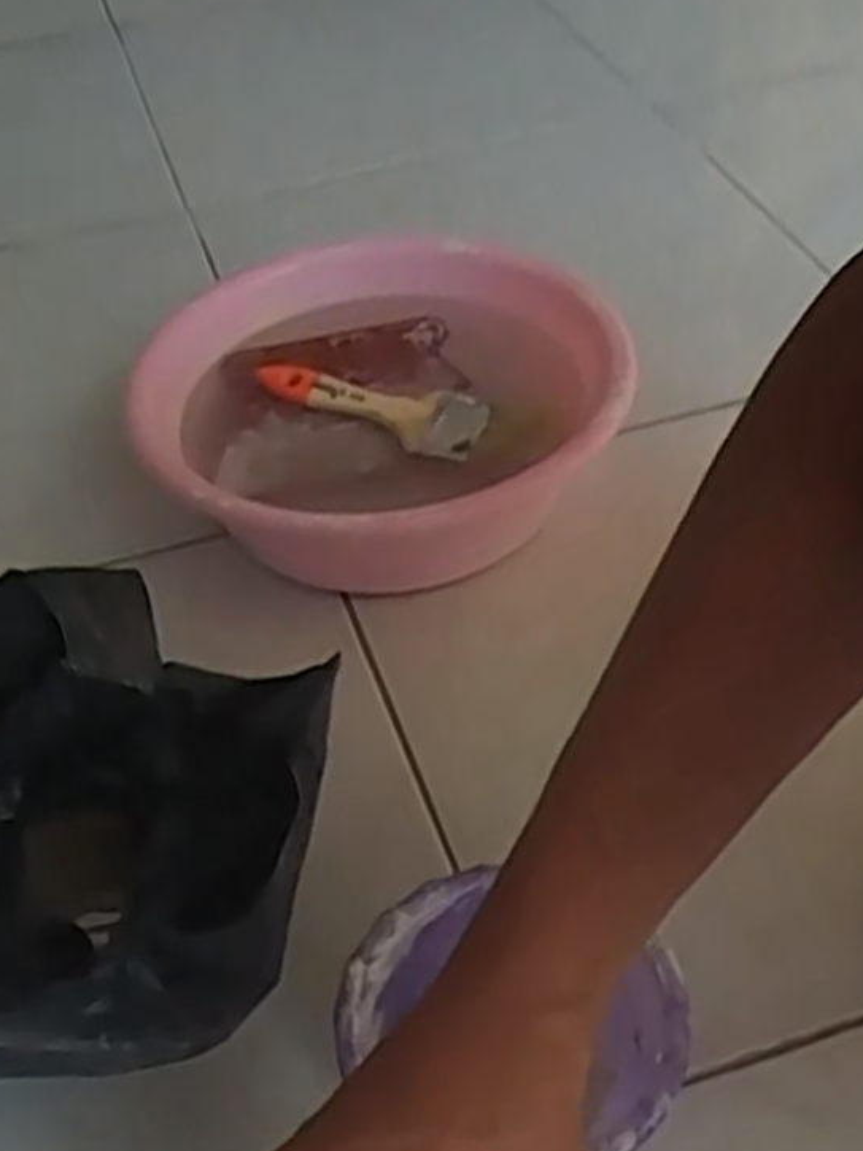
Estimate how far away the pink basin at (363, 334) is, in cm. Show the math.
Opposite edges: (125, 412), (630, 412)
Actual span ≈ 29.8 cm
Span in pixels = 630 - 125 = 505 px
Focal length ≈ 1240 px
Distance = focal length × actual span / span in pixels = 1240 × 29.8 / 505 = 73.2 cm
